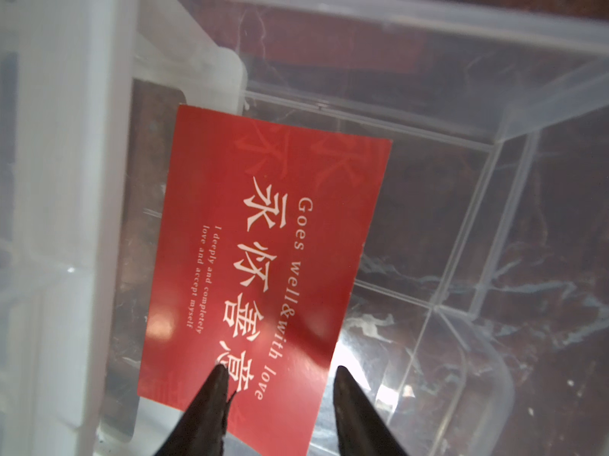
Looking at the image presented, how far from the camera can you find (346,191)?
100 millimetres

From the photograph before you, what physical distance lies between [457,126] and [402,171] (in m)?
0.03

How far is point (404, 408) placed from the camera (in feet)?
0.42

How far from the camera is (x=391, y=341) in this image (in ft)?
0.41

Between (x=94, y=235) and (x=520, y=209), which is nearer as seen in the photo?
(x=94, y=235)

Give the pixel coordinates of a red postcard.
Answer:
(265, 256)

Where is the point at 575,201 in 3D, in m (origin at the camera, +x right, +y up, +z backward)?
(0.101, 0.009, -0.109)

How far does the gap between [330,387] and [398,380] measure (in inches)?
1.28

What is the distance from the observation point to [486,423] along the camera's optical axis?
0.12 m

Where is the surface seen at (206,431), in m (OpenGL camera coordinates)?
(-0.026, -0.050, -0.065)

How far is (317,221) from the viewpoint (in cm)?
10.3

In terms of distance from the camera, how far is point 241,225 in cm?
10.9

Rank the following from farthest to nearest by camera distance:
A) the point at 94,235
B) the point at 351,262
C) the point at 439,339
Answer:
the point at 439,339
the point at 351,262
the point at 94,235

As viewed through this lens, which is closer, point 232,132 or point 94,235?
point 94,235

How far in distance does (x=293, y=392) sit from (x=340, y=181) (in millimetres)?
87

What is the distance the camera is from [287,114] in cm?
11.8

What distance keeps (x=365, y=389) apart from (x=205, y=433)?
0.09 metres

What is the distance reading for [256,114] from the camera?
119 millimetres
